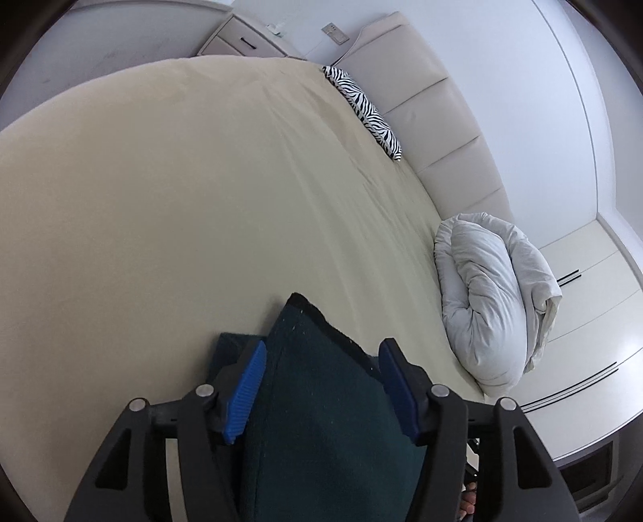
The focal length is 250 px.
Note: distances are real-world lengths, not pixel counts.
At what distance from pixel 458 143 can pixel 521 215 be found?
0.92m

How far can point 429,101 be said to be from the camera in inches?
39.79

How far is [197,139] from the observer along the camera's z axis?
0.17 meters

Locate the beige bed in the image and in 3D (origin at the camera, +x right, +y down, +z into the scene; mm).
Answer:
[161, 201], at (-106, -50, 131)

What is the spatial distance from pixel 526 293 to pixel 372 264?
0.54 metres

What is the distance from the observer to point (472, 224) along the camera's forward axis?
0.68m

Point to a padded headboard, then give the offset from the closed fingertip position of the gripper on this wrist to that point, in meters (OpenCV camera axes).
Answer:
[434, 117], offset (0.631, -0.941, 0.935)

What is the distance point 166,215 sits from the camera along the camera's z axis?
0.13 meters

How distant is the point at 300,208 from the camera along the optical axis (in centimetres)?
25.5

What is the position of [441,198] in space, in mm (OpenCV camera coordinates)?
(775, -513, 1412)

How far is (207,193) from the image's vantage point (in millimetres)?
165

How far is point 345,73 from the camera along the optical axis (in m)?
0.86

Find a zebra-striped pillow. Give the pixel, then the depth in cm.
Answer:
(366, 113), 89.3 cm

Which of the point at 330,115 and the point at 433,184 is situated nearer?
the point at 330,115

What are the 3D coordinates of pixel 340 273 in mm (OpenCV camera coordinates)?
(20, -5, 270)

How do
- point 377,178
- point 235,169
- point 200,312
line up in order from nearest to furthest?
point 200,312, point 235,169, point 377,178

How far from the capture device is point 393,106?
106.9 centimetres

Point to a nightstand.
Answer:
(245, 40)

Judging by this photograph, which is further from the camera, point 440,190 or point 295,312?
point 440,190

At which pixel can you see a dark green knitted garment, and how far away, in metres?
(318,402), 0.161 metres

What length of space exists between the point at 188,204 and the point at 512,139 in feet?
6.24

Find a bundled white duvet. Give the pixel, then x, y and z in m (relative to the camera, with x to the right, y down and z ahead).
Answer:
(490,297), at (0.434, 0.052, 0.528)
